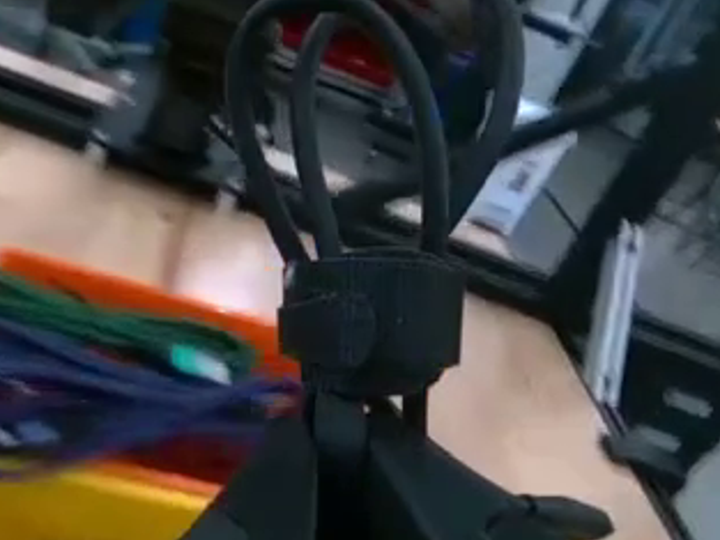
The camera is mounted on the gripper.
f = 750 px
The orange slotted plastic bin seen at (104, 281): more than 700 millimetres from the lens or not?
no
Estimate the distance that separates the orange slotted plastic bin seen at (104, 281) and the yellow bin seen at (70, 525). Say it as you would aloud.
one hundred eighteen millimetres
camera to point (555, 116) distance pls
Say it as you would aloud.
six hundred two millimetres
Which one is less deep in the scene, the yellow bin seen at (70, 525) or point (162, 373)?
the yellow bin seen at (70, 525)
How far is it from point (35, 184) over to point (555, 116)? Say it as you would aloud.
three hundred ninety-one millimetres
Seen from the camera, which is farther off, point (35, 184) or point (573, 19)?
point (573, 19)
